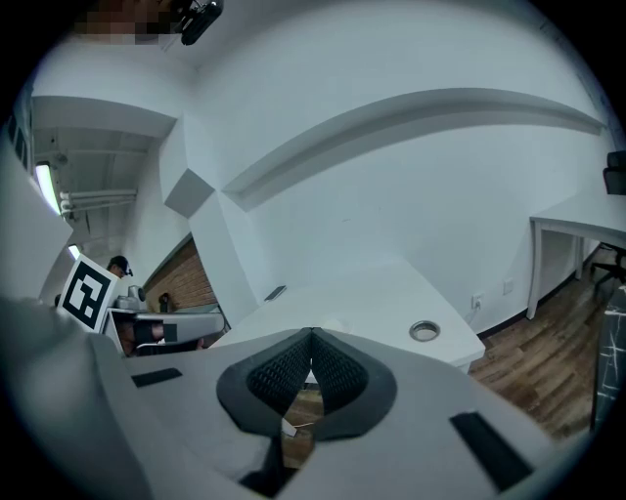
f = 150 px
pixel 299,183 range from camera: 76.5 cm
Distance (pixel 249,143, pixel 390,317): 96.1 cm
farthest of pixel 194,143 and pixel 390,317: pixel 194,143
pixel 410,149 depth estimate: 56.0 cm
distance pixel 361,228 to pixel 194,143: 107.5 cm
